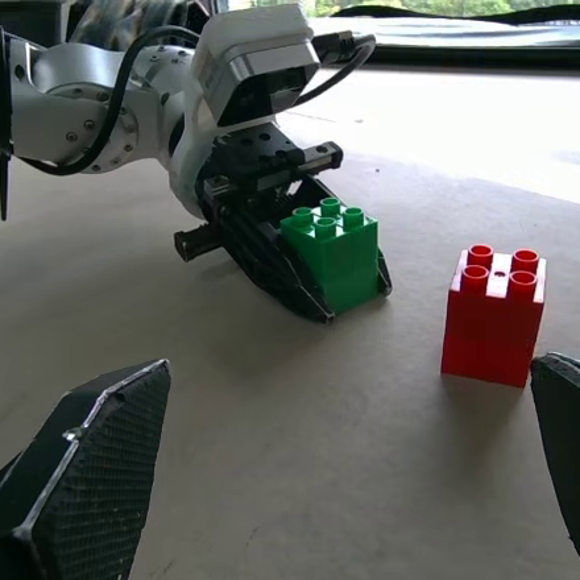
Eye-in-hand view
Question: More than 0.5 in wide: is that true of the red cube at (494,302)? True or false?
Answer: true

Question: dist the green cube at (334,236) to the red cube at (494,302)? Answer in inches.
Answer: I'd say 3.0 in.

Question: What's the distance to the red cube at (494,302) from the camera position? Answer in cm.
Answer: It's about 17.3 cm away.

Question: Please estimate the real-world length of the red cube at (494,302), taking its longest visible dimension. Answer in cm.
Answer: Roughly 4.5 cm at its longest.

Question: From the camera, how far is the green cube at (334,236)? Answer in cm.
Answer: That's 22.0 cm.

